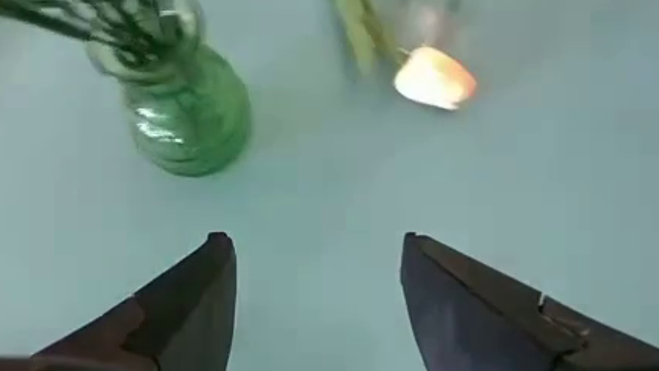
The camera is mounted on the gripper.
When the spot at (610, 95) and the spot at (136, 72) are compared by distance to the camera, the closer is the spot at (136, 72).
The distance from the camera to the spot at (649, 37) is 36.7 cm.
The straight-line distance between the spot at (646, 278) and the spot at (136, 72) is 32.0 cm.
